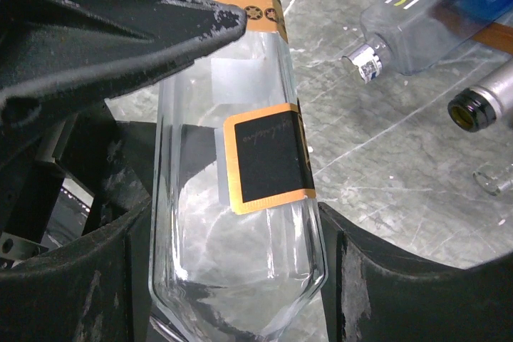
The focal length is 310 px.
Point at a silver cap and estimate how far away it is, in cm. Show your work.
Pixel: (365, 60)
Endpoints: (357, 49), (375, 76)
Span in pixels = √((375 - 357)² + (76 - 49)²) = 32 px
True span ≈ 3.0 cm
Depth = focal length · true span / span in pixels = 310 · 3.0 / 32 = 29.1 cm
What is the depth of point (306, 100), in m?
0.363
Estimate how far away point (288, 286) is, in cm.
10.8
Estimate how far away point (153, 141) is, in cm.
19.1
